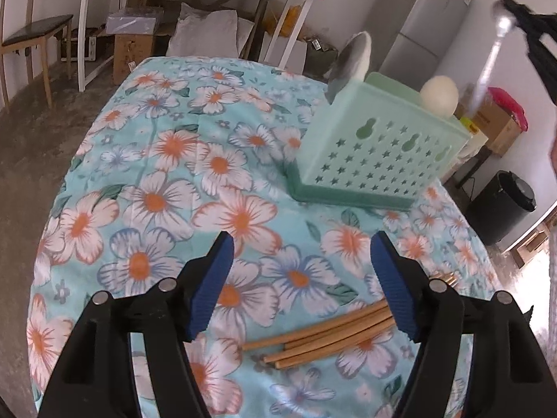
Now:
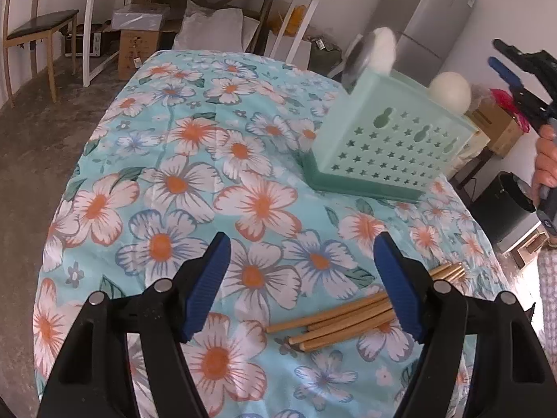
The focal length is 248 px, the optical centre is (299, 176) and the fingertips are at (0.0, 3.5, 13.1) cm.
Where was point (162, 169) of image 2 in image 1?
[142, 186]
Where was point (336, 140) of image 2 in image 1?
[317, 152]
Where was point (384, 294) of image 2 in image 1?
[367, 310]
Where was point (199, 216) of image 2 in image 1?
[177, 233]
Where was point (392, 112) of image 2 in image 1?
[376, 122]
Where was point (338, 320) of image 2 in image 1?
[317, 337]
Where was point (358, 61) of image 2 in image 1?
[348, 66]
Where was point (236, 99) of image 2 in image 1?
[220, 109]
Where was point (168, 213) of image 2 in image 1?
[147, 231]
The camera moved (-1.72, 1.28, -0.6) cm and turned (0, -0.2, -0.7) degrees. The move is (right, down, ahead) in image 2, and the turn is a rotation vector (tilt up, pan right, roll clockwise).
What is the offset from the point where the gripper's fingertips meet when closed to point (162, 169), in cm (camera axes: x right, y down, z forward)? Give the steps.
Match in image 1: (142, 186)
Lens distortion: too large to triangulate
Depth by eye ≈ 18.2 cm
Right of the camera ≈ -11.2 cm
Down from the camera ≈ -0.6 cm
Offset = (right, down, depth) - fingertips = (-11.2, -0.6, 18.2) - (0.0, 3.5, 13.1) = (-11.2, -4.1, 5.1) cm
If I closed now, would that point be between the fingertips? no
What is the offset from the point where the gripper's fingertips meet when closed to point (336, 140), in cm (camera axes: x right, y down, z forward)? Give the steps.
Match in image 1: (317, 152)
Lens distortion: small
Without the rotation = (317, 152) rotated by (0, 0.2, 0.7) degrees = (318, 152)
Parallax in x = 318 - 336 = -18 px
Pixels from centre = 318 - 299 = 19 px
Depth = (focal length * move right - pixels from centre * move ahead) / parallax = (248 * (-1.72) - 19 * (-0.6)) / (-18) = (-426.56 - (-11.4)) / (-18) = -415.16 / (-18) = 23.1 cm
Right of the camera = (x - centre x) * depth / focal length = (336 - 299) * 23.1 / 248 = 3.4 cm
Down from the camera = (y - centre y) * depth / focal length = (140 - 176) * 23.1 / 248 = -3.4 cm
Offset = (right, down, depth) - fingertips = (3.4, -3.4, 23.1) - (0.0, 3.5, 13.1) = (3.4, -6.9, 10.0) cm
If I closed now, would that point be between the fingertips? no
